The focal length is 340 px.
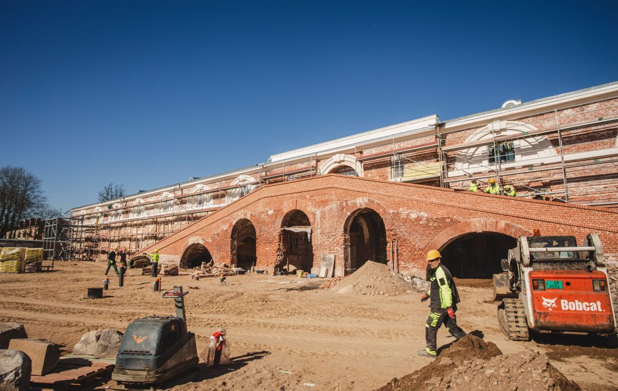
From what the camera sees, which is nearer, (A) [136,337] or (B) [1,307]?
(A) [136,337]

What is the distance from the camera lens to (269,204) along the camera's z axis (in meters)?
20.8

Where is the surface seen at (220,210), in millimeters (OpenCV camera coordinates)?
(-5916, 1016, 22891)

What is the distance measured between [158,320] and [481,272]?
16.5m

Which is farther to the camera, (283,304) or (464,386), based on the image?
(283,304)

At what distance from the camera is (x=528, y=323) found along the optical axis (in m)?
6.48

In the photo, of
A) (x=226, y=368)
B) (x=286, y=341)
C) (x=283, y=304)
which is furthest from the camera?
(x=283, y=304)

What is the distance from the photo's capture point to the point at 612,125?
14.8m

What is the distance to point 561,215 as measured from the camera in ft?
39.3

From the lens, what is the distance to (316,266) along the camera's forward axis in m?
17.8

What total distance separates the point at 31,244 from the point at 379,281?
3983 cm

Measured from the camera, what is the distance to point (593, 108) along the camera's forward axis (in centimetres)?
1548

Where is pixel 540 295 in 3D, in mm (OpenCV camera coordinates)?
(4175, 1805, 6191)

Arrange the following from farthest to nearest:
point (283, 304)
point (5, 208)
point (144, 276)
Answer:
point (5, 208), point (144, 276), point (283, 304)

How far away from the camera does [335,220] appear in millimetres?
17844

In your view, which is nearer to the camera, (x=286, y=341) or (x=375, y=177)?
(x=286, y=341)

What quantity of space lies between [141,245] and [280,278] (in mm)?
24486

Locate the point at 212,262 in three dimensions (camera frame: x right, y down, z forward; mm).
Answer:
(-6681, 4625, 23625)

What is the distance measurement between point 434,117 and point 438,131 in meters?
1.53

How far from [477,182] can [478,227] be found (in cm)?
507

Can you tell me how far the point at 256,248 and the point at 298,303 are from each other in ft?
41.3

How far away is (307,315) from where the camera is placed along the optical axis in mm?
9531

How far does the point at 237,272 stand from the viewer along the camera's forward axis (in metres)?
20.3
